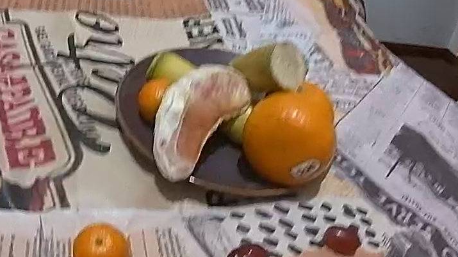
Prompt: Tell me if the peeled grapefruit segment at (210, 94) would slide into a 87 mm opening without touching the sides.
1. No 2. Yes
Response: 2

